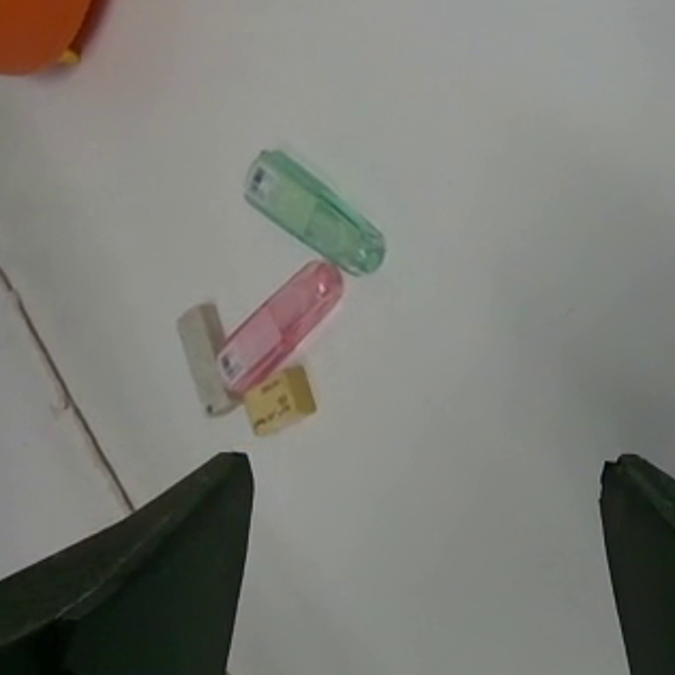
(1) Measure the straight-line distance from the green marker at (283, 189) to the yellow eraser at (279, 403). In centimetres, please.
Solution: 9.6 centimetres
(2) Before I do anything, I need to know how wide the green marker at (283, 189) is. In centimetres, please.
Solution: 2.6 centimetres
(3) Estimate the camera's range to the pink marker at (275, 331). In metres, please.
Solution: 0.384 metres
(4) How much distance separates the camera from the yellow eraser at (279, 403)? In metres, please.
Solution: 0.384 metres
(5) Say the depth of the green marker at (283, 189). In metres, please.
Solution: 0.375 metres
